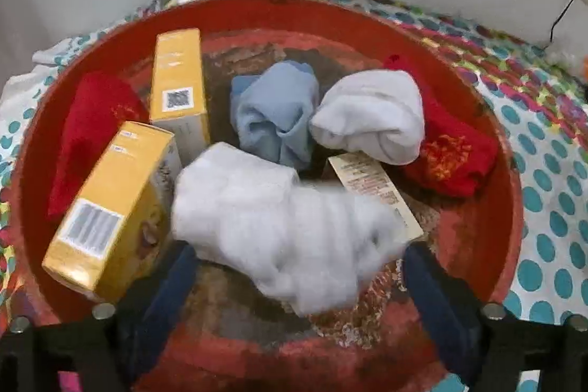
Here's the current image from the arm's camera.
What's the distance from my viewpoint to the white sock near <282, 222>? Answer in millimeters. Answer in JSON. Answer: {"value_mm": 128}
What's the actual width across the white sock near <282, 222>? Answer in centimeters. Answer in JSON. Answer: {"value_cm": 4.9}
